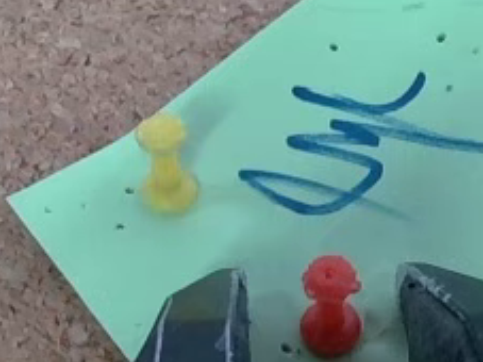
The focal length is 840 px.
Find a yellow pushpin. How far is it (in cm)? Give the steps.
Location: (171, 190)
Edge pixels: (162, 113), (171, 211)
Span in pixels = sqrt((171 - 162)^2 + (211 - 113)^2) = 98 px
True span ≈ 1.4 cm
Depth = focal length * true span / span in pixels = 840 * 1.4 / 98 = 12.0 cm
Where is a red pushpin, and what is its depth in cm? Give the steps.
Location: (330, 324)
Edge pixels: (330, 256), (330, 356)
Span in pixels = 356 - 256 = 100 px
True span ≈ 1.2 cm
Depth = focal length * true span / span in pixels = 840 * 1.2 / 100 = 10.1 cm
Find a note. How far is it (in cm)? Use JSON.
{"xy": [407, 118], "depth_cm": 11.9}
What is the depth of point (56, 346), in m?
0.10
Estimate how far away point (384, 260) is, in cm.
10.9
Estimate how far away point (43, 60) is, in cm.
12.9
